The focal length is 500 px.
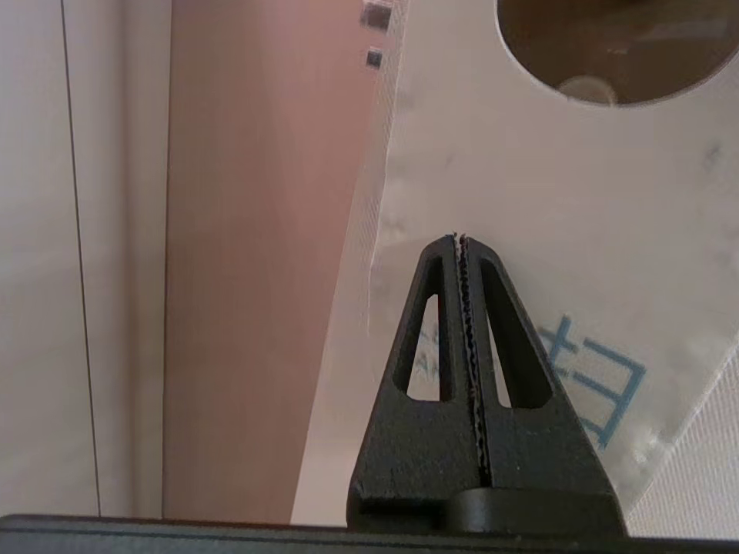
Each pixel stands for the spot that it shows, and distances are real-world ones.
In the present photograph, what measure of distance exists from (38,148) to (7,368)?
0.212 meters

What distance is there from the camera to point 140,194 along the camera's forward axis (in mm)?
536

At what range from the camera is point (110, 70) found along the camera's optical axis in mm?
461

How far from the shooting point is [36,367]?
0.517 m

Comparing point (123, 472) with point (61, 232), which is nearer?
point (61, 232)

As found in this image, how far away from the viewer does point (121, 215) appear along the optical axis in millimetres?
528

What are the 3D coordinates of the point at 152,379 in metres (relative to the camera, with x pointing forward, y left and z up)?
(0.644, 0.272, -0.128)

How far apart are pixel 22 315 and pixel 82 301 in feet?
0.174

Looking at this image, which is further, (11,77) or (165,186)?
(165,186)

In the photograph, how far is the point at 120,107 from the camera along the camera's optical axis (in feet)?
1.585

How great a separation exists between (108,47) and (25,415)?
0.368 meters

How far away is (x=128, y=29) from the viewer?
0.458 metres

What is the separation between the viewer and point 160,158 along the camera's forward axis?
21.15 inches

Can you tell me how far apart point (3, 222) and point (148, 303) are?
17.9 cm

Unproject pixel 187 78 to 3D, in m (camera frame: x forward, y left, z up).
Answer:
(0.506, 0.180, 0.197)

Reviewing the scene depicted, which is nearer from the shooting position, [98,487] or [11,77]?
[11,77]

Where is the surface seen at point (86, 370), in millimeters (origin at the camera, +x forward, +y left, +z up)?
(563, 306, -101)

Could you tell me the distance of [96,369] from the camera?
57.4 cm

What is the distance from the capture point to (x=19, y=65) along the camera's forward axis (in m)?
0.406

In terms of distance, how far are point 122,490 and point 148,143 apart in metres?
0.451

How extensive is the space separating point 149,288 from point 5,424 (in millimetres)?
185
